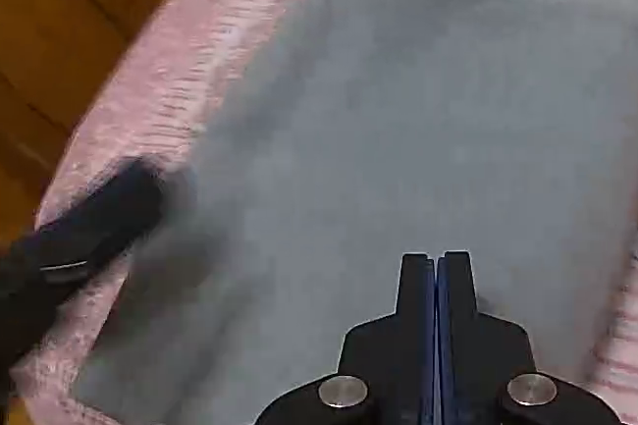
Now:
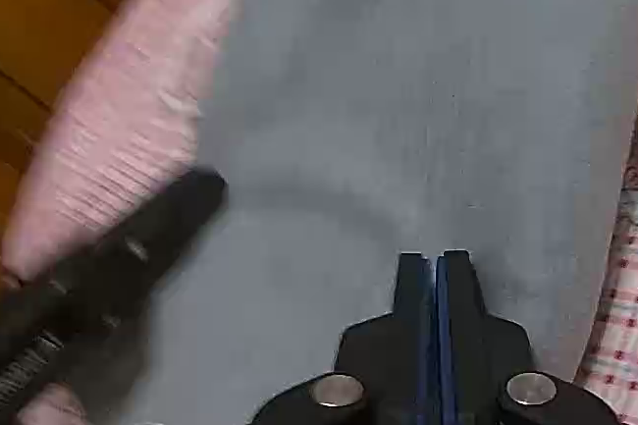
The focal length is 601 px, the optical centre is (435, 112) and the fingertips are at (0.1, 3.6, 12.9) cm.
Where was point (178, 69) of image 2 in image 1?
[200, 96]
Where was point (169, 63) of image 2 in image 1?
[191, 89]
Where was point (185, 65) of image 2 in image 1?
[208, 93]
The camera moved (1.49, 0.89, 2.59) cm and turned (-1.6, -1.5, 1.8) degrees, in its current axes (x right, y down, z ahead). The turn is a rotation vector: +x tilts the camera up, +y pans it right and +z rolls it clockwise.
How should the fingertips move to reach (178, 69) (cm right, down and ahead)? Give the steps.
In image 1: (200, 96)
Lens distortion: too large to triangulate
Depth ≈ 31.6 cm
Right of the camera ≈ -14.5 cm
Down from the camera ≈ -2.4 cm
From the fingertips = (right, down, depth) - fingertips = (-14.5, -2.4, 31.6) - (0.1, 3.6, 12.9) = (-14.6, -6.0, 18.7) cm
Would the fingertips close on that exact spot? no
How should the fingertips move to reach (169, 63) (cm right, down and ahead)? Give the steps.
In image 1: (191, 89)
Lens distortion: too large to triangulate
Depth ≈ 32.8 cm
Right of the camera ≈ -15.6 cm
Down from the camera ≈ -2.9 cm
From the fingertips = (right, down, depth) - fingertips = (-15.6, -2.9, 32.8) - (0.1, 3.6, 12.9) = (-15.7, -6.5, 19.9) cm
Would the fingertips close on that exact spot? no
